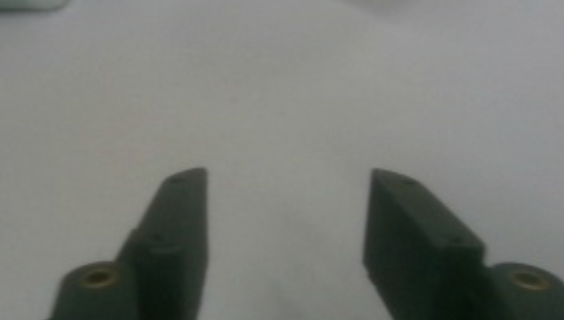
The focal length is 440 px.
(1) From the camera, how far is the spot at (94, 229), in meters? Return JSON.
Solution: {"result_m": 0.174}
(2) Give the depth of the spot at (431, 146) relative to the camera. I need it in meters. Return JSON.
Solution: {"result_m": 0.195}
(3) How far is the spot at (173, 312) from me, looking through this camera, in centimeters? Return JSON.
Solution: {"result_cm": 7.0}
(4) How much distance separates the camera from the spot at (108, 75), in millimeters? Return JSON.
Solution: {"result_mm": 238}
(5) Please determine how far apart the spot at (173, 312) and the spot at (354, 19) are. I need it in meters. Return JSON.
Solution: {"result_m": 0.224}
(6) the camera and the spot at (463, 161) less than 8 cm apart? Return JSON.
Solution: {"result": false}
